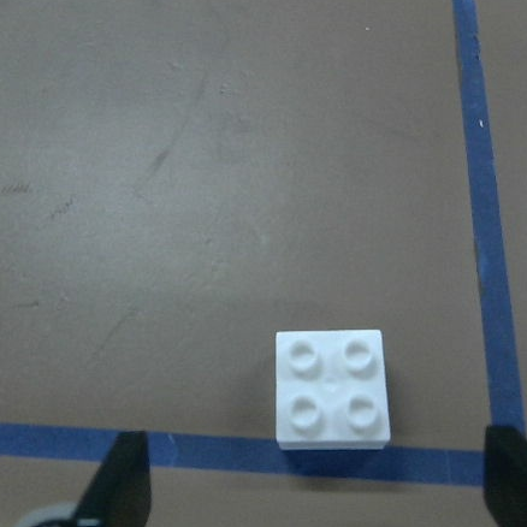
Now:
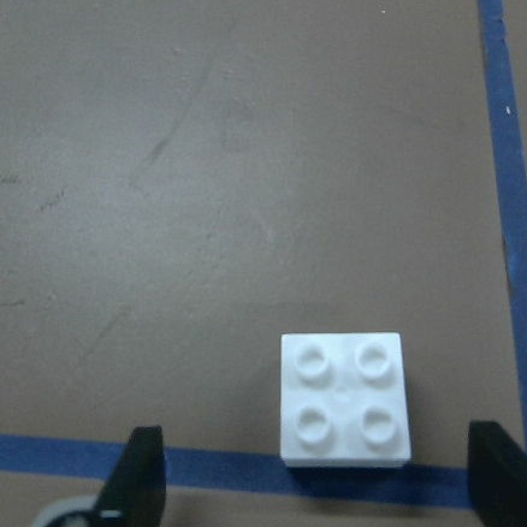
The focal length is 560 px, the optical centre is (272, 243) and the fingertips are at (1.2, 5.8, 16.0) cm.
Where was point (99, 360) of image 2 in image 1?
[110, 356]
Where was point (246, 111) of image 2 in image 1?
[240, 124]
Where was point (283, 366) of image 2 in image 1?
[277, 360]
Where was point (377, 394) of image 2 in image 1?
[361, 383]
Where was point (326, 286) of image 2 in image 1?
[315, 287]
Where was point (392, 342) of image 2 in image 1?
[374, 338]
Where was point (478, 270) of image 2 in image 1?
[452, 271]
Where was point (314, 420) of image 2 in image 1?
[305, 407]
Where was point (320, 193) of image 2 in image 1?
[310, 201]
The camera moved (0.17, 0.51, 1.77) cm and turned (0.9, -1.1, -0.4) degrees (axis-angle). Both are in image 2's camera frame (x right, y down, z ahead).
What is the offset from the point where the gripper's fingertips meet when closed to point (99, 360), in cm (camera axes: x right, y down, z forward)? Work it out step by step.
Match in image 1: (110, 356)
Lens distortion: small
With the camera's turn undone = (110, 356) rotated by (-0.9, 1.1, 0.4) degrees = (120, 363)
Parallax in x = 120 - 99 = 21 px
Pixels from centre = 120 - 272 = -152 px
Depth = (focal length * move right - pixels from centre * move ahead) / parallax = (560 * 0.17 - (-152) * 1.77) / 21 = (95.2 - (-269.04)) / 21 = 364.24 / 21 = 17.3 cm
Right of the camera = (x - centre x) * depth / focal length = (99 - 272) * 17.3 / 560 = -5.3 cm
Down from the camera = (y - centre y) * depth / focal length = (360 - 243) * 17.3 / 560 = 3.6 cm
Offset = (right, down, depth) - fingertips = (-5.3, 3.6, 17.3) - (1.2, 5.8, 16.0) = (-6.5, -2.2, 1.3) cm
If I closed now, would that point be between the fingertips? no
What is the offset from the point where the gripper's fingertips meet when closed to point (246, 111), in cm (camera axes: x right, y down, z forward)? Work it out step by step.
Match in image 1: (240, 124)
Lens distortion: small
With the camera's turn undone = (240, 124) rotated by (-0.9, 1.1, 0.4) degrees = (252, 133)
Parallax in y = 133 - 111 = 22 px
Pixels from centre = 133 - 243 = -110 px
Depth = (focal length * move down - pixels from centre * move ahead) / parallax = (560 * 0.51 - (-110) * 1.77) / 22 = (285.6 - (-194.7)) / 22 = 480.3 / 22 = 21.8 cm
Right of the camera = (x - centre x) * depth / focal length = (246 - 272) * 21.8 / 560 = -1.0 cm
Down from the camera = (y - centre y) * depth / focal length = (111 - 243) * 21.8 / 560 = -5.1 cm
Offset = (right, down, depth) - fingertips = (-1.0, -5.1, 21.8) - (1.2, 5.8, 16.0) = (-2.2, -10.9, 5.8) cm
If I closed now, would that point be between the fingertips? no
